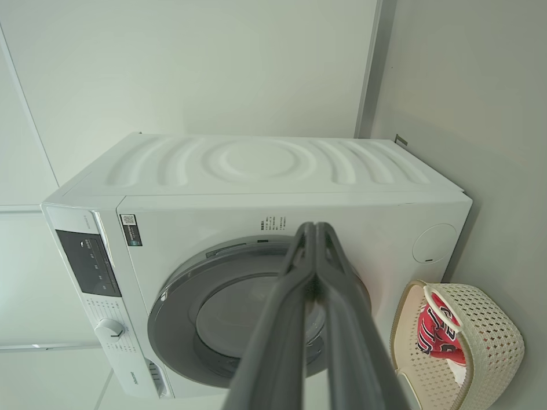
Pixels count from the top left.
- Not the pixel distance, the real one: how far is point column 459, row 304 from point column 309, row 94? Report lengths in metres.
- They're about 0.706 m apart.
- Is distance camera to point column 62, row 328 smaller than 3 m? Answer yes or no.
- yes
- Depth-wise, which is further back, point column 459, row 304 or point column 309, row 94?
- My answer is point column 309, row 94.
- In terms of distance to the camera, which is greater: point column 215, row 318 or point column 78, row 116?
- Point column 78, row 116 is more distant.
